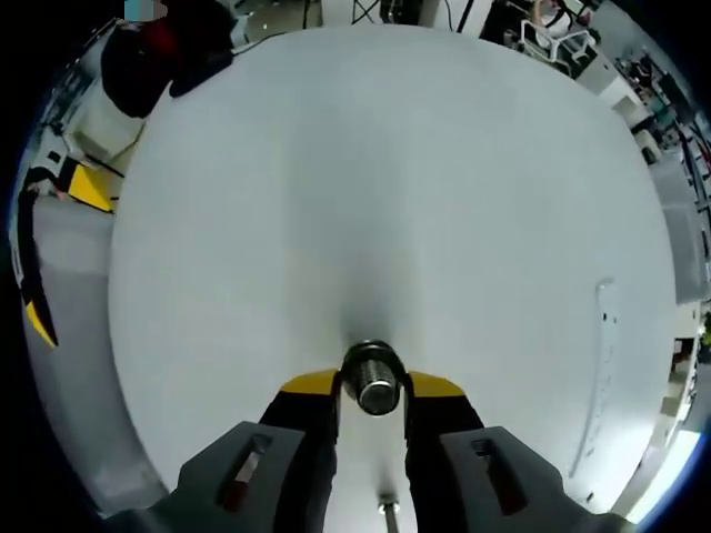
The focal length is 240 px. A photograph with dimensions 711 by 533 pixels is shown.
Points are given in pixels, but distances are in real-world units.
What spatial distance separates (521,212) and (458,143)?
8.3 centimetres

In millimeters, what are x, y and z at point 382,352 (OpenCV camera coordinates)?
(10, 45, 126)

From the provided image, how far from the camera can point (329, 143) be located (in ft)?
0.565

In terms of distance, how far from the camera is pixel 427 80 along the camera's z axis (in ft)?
0.620

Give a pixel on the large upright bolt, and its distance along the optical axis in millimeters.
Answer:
(373,379), 92 millimeters

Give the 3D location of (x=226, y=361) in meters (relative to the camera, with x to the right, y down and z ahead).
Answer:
(-0.104, 0.068, 0.146)

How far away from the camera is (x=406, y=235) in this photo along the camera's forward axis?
0.533 feet

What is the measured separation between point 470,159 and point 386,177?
8.1 centimetres

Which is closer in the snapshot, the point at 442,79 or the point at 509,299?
the point at 509,299

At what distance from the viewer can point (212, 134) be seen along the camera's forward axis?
0.570 feet

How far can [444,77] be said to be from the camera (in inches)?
7.54

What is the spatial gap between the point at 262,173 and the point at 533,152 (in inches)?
10.60

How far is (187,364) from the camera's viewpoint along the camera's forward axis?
0.144 metres

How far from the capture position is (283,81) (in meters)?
0.185

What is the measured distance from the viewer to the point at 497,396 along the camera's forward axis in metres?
0.147

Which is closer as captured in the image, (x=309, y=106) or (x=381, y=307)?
(x=381, y=307)

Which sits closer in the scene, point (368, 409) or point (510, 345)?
point (368, 409)

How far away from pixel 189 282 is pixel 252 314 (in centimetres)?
6.7
